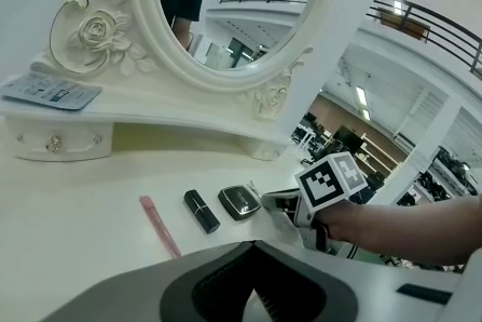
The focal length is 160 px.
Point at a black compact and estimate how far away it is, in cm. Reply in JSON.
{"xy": [237, 201], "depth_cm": 29.7}
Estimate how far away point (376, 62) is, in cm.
206.6
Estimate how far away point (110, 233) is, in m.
0.155
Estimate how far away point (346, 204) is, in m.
0.225
